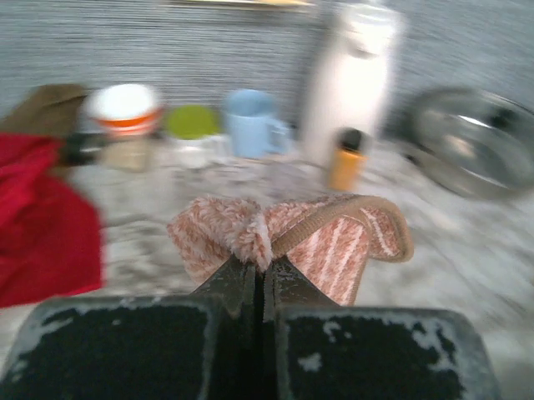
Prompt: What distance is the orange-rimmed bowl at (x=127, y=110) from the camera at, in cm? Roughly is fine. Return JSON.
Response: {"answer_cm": 57}

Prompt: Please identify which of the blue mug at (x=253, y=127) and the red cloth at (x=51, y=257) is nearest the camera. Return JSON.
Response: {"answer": "red cloth"}

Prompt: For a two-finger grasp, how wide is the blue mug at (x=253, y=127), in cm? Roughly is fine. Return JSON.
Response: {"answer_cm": 9}

